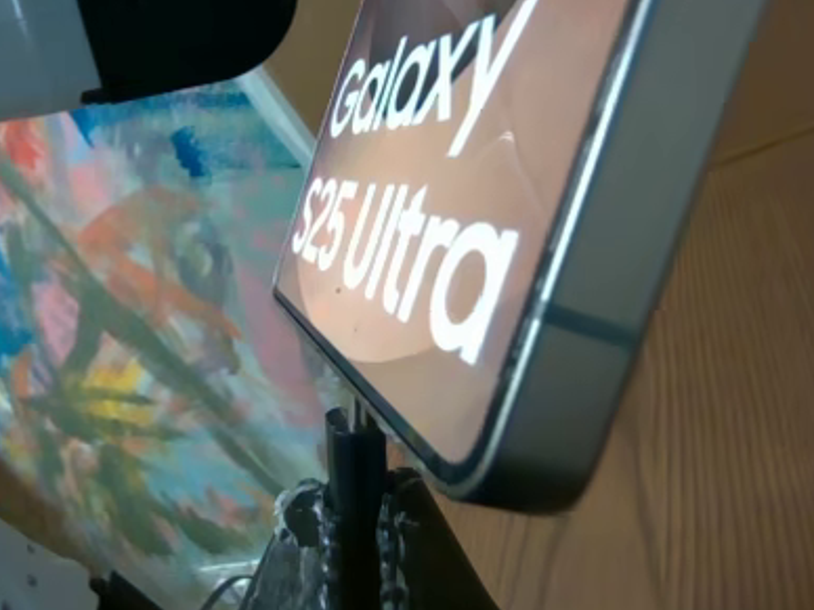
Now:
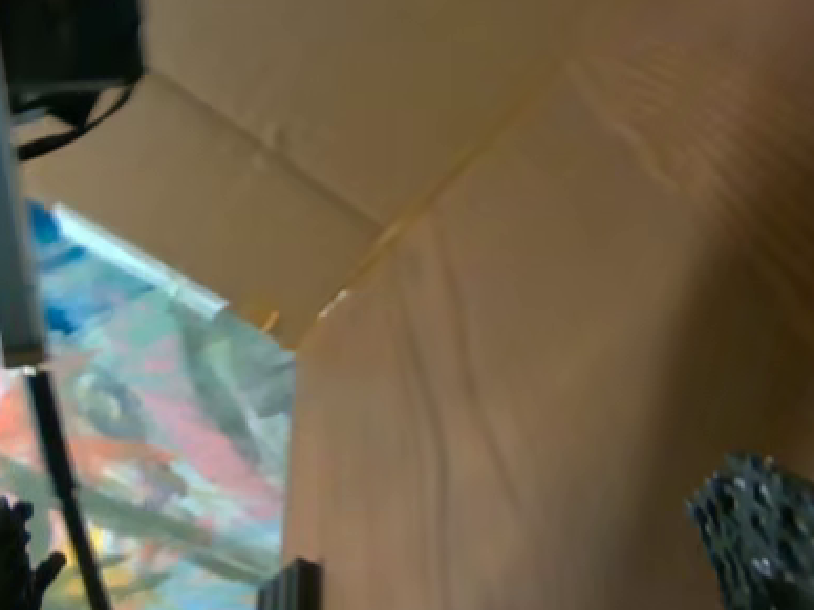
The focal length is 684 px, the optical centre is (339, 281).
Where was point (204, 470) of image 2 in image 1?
[263, 359]
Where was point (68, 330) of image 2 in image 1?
[195, 172]
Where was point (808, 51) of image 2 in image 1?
out of view
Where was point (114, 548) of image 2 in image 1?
[146, 390]
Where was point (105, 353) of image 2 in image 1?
[221, 210]
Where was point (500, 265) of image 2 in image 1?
[707, 310]
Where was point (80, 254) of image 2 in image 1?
[242, 104]
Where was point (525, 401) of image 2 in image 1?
[701, 479]
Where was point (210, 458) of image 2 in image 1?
[274, 351]
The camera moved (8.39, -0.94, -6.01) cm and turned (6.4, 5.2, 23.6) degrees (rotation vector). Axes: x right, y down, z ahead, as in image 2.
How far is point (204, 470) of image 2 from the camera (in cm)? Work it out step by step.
In image 1: (263, 359)
Lens distortion: small
With the camera's turn undone = (263, 359) rotated by (-6.4, -5.2, -23.6) degrees = (254, 475)
Parallax in x = 254 - 204 = 50 px
Pixels from centre = 254 - 339 = -85 px
Depth = (focal length * move right - pixels from centre * move ahead) / parallax = (684 * 8.39 - (-85) * (-6.01)) / 50 = (5738.76 - 510.85) / 50 = 5227.91 / 50 = 104.6 cm
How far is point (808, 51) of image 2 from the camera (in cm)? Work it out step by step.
In image 1: out of view, so can't triangulate
Depth ≈ 40.4 cm
